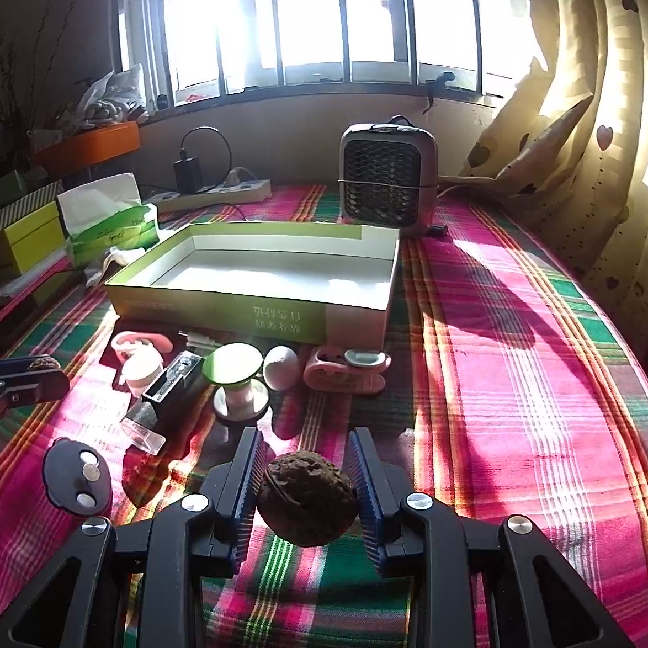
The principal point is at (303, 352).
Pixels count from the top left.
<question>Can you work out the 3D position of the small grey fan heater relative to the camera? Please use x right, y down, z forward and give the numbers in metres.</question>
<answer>(0.092, -0.207, 0.322)</answer>
